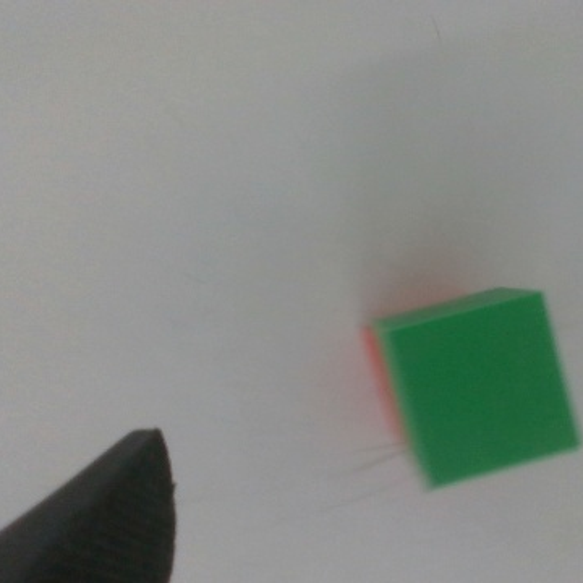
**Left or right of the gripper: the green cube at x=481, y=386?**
right

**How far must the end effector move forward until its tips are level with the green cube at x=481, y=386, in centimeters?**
8.3 centimeters

